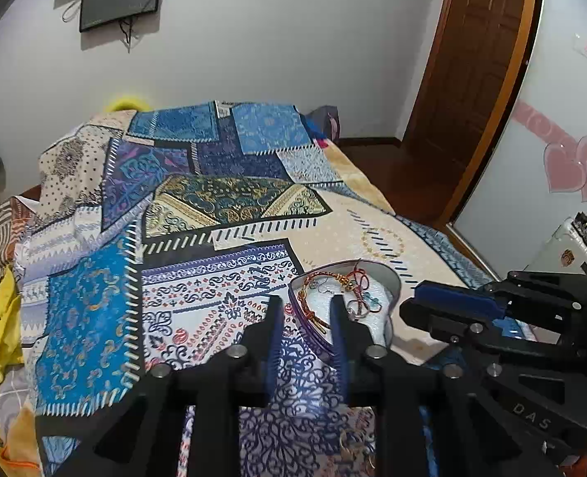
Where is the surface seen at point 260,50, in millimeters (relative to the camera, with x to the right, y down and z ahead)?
(-196, -1014, 1088)

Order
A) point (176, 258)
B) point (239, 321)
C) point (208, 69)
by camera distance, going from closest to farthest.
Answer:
point (239, 321) < point (176, 258) < point (208, 69)

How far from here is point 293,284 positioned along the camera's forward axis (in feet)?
0.716

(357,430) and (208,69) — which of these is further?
(208,69)

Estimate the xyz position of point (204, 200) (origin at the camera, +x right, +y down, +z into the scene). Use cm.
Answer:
(-11.3, -4.8, 30.5)

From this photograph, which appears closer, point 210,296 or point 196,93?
point 210,296

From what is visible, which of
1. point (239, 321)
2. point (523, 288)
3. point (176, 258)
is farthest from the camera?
point (176, 258)

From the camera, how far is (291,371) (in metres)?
0.187

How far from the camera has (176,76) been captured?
1.000 metres

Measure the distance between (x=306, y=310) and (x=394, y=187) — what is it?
1.629 meters

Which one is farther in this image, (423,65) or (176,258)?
(423,65)

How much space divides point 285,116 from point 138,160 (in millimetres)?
424

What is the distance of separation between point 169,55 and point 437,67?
72.12 inches

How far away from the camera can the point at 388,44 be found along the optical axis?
132.4 cm

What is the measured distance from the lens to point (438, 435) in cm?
4.9

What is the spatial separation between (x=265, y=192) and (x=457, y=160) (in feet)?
5.892

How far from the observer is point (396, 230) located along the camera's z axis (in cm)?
31.5

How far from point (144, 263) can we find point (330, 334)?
203mm

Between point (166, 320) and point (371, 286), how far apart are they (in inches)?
7.69

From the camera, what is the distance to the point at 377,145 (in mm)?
2027

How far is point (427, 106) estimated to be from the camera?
161.9 cm

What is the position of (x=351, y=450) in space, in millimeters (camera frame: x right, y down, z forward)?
(41, 159, 136)

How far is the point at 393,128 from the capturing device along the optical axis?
1984 millimetres
